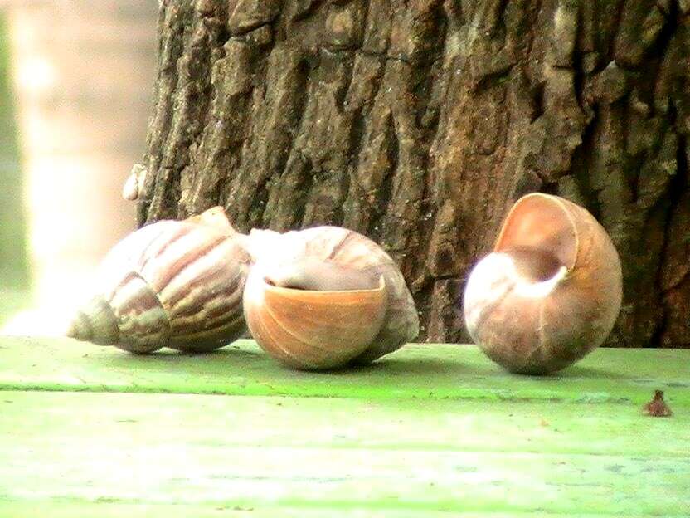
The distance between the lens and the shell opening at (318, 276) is twenty inches.
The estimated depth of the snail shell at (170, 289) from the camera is twenty-one inches.
